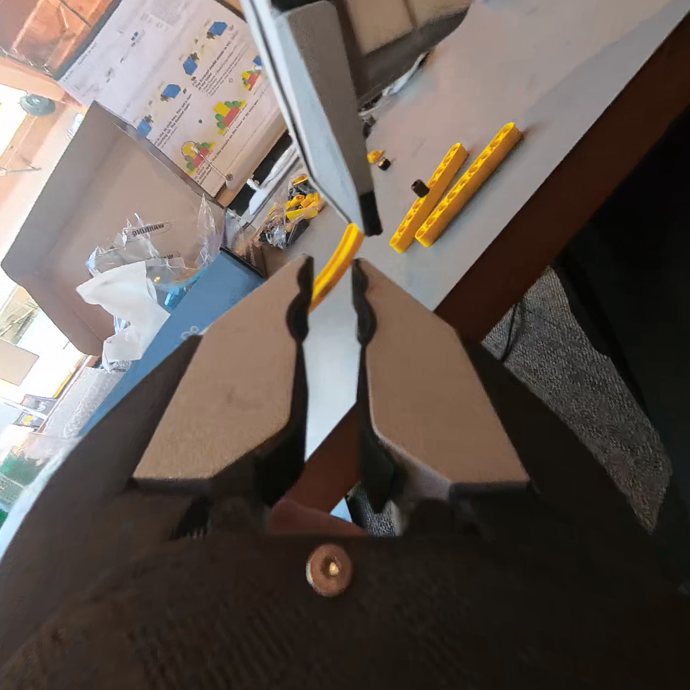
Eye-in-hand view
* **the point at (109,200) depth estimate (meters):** 0.598
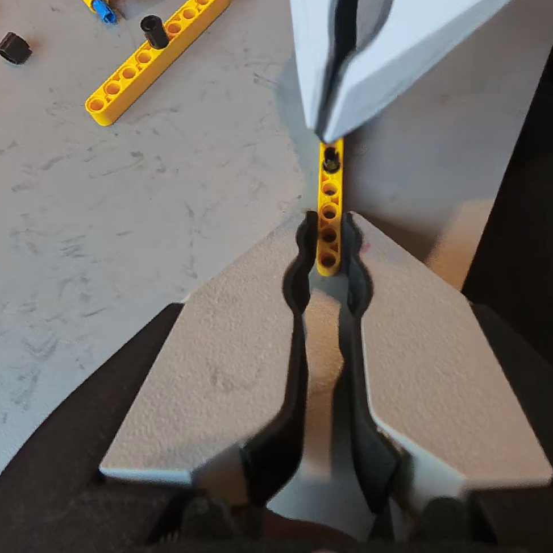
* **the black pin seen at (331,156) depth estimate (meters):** 0.151
